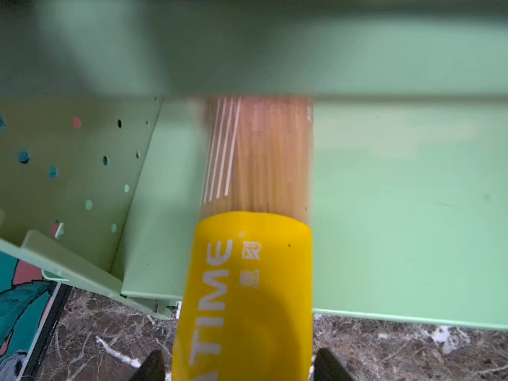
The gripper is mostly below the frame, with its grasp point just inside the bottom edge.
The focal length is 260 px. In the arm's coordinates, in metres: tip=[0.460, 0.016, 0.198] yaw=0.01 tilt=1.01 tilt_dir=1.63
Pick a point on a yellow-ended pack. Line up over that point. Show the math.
Yellow-ended pack: pixel (247, 291)
Going straight down, the gripper lands at: (235, 364)
Offset right in the image ≈ 0.005 m
Offset up in the image ≈ 0.024 m
Image right, in the arm's axes = (cos(yaw), sin(yaw)) = (cos(0.01), sin(0.01)) = (1.000, 0.010)
Image up, in the arm's axes = (-sin(yaw), cos(yaw)) = (-0.010, 1.000)
Move = offset right × image right + offset up × image up = 0.005 × (1.000, 0.010) + 0.024 × (-0.010, 1.000) = (0.005, 0.024) m
Target = tip + move = (0.460, 0.016) + (0.005, 0.024) = (0.465, 0.040) m
Distance to move = √(0.005² + 0.024²) = 0.025 m
Lined up before the move (within 0.02 m)? 0.025 ≥ 0.02, so no
